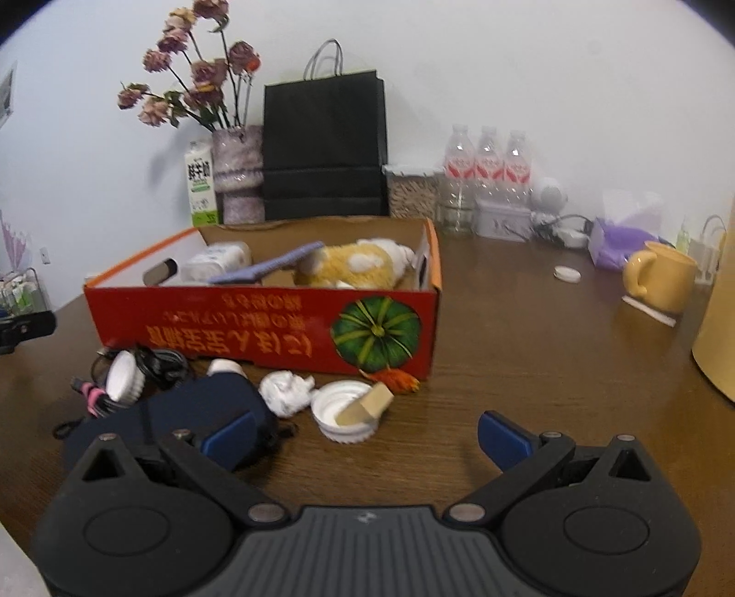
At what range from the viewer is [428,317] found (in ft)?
0.70

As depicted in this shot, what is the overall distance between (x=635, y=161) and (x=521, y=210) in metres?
0.38

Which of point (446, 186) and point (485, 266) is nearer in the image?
point (485, 266)

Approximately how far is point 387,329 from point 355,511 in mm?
170

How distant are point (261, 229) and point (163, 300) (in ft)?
0.74

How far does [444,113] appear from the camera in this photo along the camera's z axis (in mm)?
615

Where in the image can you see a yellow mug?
(661, 275)

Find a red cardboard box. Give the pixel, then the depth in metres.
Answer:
(257,322), 0.232 metres

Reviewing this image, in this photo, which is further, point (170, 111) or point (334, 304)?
point (170, 111)

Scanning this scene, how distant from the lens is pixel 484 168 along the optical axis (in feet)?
2.02

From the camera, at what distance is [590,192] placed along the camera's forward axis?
620mm

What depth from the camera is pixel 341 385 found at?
212 mm

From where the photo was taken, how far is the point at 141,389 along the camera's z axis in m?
0.22

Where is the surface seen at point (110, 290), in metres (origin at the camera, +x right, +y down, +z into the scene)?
(-0.228, -0.036, 0.238)

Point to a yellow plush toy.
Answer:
[353, 268]

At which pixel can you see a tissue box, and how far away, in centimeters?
[616,243], 45.2 centimeters

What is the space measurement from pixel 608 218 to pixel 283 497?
0.62 meters

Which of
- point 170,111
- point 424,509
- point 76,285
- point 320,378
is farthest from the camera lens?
point 76,285

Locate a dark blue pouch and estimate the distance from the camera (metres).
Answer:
(184,413), 0.165 metres

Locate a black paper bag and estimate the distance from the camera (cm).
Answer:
(324, 146), 60.2 cm

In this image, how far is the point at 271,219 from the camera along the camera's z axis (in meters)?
0.69

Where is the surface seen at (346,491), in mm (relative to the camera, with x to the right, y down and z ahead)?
(-12, 83, 165)

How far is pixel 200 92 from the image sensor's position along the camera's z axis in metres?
0.48
